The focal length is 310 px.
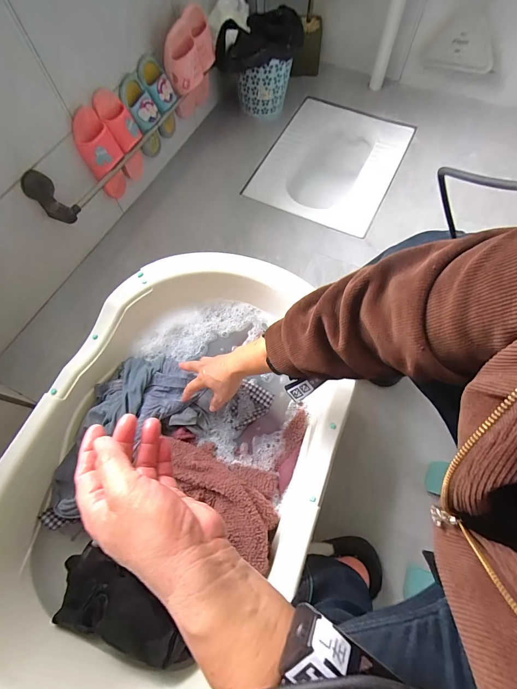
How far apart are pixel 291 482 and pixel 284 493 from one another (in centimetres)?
2.5

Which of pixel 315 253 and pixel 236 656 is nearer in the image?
pixel 236 656

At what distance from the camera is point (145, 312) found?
0.74 meters

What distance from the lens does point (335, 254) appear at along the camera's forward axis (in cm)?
94.6

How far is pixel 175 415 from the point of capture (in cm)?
60.7

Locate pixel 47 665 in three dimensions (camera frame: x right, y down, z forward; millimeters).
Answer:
(-302, 459, 445)

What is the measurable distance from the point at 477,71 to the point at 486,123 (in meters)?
0.18

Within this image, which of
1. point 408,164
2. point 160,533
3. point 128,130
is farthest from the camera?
point 408,164

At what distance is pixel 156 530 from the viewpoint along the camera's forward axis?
0.19 metres

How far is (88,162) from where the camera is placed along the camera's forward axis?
79.4 cm

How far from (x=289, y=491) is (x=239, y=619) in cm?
39.5

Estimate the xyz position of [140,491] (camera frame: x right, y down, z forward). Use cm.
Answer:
(-7.8, 9.7, 20.6)

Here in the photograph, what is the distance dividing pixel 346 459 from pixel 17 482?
0.64m

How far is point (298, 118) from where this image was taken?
1.21 metres

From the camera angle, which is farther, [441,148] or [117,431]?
[441,148]

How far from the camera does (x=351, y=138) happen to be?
1251mm

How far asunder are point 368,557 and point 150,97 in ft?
4.01

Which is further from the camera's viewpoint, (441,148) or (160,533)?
(441,148)

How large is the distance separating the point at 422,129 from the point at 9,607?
5.494 ft

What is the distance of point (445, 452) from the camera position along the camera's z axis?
2.153 feet

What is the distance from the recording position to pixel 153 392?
614 mm

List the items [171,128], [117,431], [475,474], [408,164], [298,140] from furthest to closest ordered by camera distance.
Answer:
[298,140] > [408,164] > [171,128] > [117,431] > [475,474]

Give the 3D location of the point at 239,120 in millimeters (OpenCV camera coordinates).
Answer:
(-73, -872, 1214)
